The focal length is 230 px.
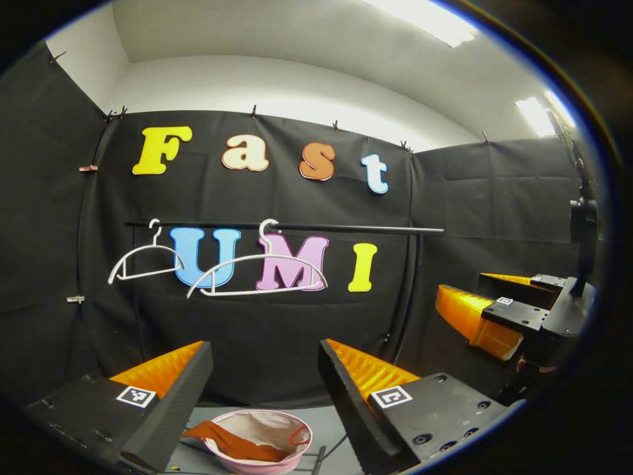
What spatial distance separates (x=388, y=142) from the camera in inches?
48.91

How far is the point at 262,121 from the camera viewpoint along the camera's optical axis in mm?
1052

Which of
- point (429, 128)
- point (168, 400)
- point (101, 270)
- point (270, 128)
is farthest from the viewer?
point (429, 128)

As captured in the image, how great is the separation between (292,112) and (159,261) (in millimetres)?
1239

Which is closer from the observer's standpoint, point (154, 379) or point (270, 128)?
point (154, 379)

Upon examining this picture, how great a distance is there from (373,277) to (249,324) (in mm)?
711

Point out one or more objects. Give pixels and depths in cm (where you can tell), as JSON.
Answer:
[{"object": "grey floor", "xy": [326, 424]}, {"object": "thin black horizontal clothes rail", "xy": [289, 227], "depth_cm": 52.2}, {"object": "black upright pole", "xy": [414, 287]}]

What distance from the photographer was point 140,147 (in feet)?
2.635

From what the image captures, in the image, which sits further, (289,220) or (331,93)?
(331,93)

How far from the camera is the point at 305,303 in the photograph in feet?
3.493

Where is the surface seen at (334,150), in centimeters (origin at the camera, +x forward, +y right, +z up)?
(114.8, 12.0, 53.8)

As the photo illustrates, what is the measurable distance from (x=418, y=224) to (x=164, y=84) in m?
2.066

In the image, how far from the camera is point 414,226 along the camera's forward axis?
1.228 m

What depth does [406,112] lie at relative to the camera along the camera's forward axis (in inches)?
68.39

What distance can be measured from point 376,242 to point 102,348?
1645 mm

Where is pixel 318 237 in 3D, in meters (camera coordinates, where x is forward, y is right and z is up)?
(1.096, 0.011, -0.002)

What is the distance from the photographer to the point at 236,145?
1005 millimetres

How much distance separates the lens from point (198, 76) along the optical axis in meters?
1.171
